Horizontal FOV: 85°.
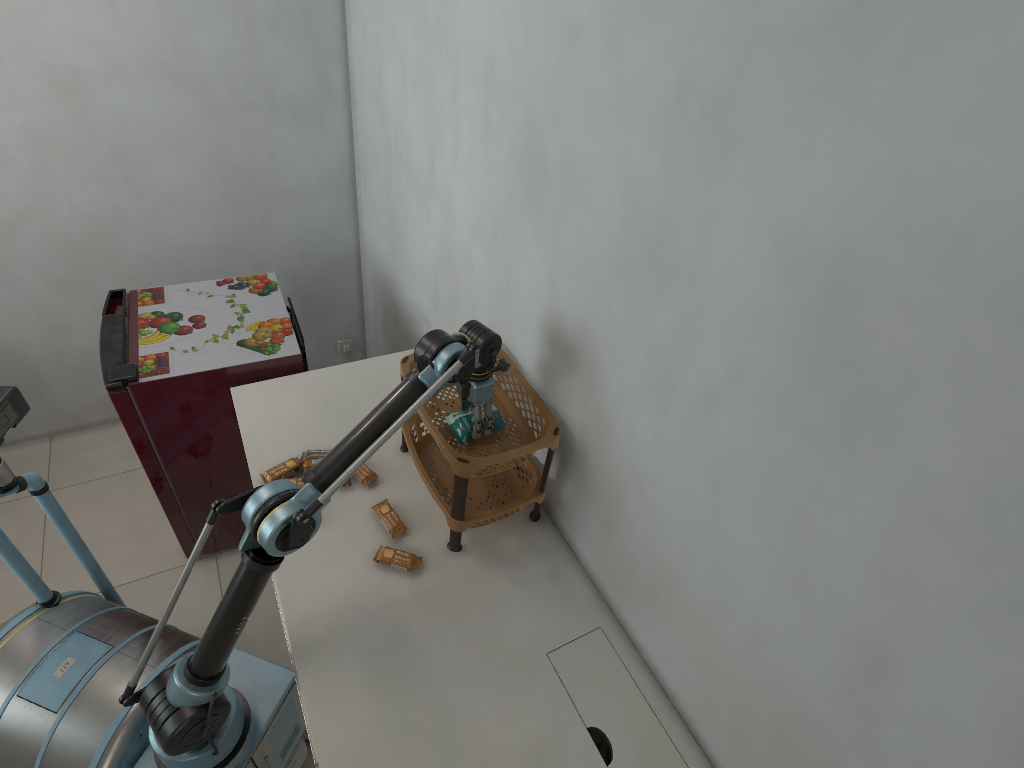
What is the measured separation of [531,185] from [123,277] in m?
2.007

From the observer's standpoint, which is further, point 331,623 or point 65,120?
point 65,120

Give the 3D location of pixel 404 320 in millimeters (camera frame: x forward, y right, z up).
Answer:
(2386, -456, 269)

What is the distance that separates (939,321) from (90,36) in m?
2.469

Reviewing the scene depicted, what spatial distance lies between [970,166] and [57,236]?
2740 millimetres

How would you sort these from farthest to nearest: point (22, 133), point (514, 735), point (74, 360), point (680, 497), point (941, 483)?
point (74, 360) > point (22, 133) > point (514, 735) > point (680, 497) > point (941, 483)

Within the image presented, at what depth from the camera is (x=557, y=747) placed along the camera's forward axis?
1.134m

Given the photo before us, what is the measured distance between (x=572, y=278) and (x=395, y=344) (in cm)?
156.7

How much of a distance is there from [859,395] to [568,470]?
79.1 cm

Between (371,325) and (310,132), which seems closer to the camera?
(310,132)

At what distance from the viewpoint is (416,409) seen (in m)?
1.065

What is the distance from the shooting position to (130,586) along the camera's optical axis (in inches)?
85.33

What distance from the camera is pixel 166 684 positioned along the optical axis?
3.771ft

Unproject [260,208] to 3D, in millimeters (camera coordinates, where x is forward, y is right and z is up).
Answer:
(2441, -1092, 762)

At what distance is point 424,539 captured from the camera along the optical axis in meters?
1.453

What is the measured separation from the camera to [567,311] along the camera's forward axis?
123.8cm

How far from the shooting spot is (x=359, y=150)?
2.397 m

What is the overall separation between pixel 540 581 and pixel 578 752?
0.374 m

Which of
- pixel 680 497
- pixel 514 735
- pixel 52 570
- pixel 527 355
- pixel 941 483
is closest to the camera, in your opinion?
pixel 941 483

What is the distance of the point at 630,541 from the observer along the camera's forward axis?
4.024 feet

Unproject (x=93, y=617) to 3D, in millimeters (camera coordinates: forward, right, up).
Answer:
(1445, -1075, -600)

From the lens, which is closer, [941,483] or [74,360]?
[941,483]

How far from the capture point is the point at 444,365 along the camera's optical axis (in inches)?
44.36
